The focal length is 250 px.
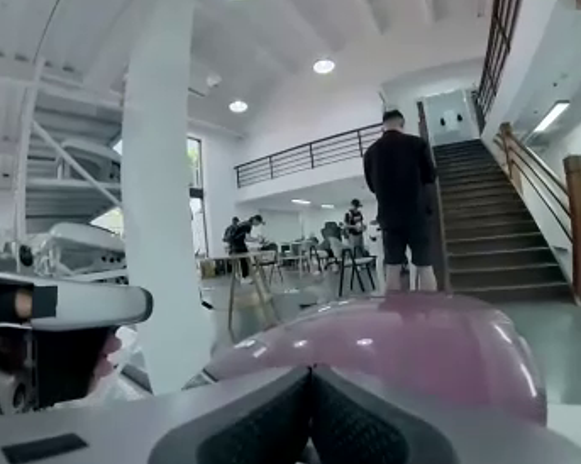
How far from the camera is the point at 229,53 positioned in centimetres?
570.8

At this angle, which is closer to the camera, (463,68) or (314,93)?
(463,68)

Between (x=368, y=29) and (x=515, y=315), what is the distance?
700.5 centimetres

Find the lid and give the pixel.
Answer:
[402, 327]

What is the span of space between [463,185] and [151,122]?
4315 millimetres

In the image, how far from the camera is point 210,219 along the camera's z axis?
7.41 metres

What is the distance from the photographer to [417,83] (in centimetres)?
570.4

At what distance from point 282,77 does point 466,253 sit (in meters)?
6.99

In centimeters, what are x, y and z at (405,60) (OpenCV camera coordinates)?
(286.2, -448.0, 546.6)

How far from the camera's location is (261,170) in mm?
7801

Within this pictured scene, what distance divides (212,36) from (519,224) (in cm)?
697.4

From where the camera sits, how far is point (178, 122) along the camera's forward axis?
1.17 m

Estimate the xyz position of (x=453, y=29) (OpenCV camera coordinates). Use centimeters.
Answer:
(389.3, -512.5, 462.8)

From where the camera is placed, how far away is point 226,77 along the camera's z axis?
657.0cm

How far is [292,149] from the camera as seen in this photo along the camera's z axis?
7.32 m

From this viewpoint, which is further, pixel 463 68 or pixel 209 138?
pixel 209 138

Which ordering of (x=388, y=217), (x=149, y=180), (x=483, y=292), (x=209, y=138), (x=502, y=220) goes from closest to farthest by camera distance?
1. (x=149, y=180)
2. (x=388, y=217)
3. (x=483, y=292)
4. (x=502, y=220)
5. (x=209, y=138)

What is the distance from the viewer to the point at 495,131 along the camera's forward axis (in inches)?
137.13
